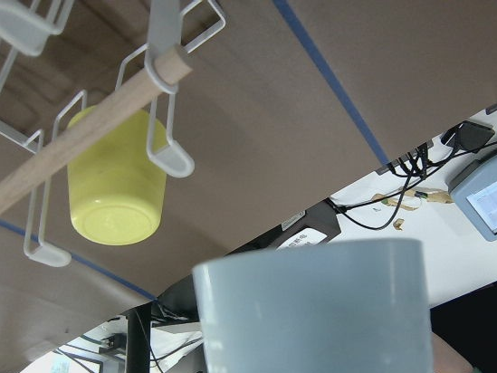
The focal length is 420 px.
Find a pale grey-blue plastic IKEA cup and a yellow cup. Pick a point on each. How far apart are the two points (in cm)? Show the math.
Pale grey-blue plastic IKEA cup: pixel (318, 339), depth ≈ 9.4 cm
Yellow cup: pixel (117, 186), depth ≈ 26.9 cm
Offset across the image ≈ 12.6 cm
Depth offset = 26.9 - 9.4 = 17.5 cm
Straight-line distance = √(offset across the image² + depth offset²) = √(12.6² + 17.5²) = 21.6 cm
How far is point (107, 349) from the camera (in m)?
0.90
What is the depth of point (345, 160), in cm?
49.7
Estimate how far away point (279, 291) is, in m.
0.10
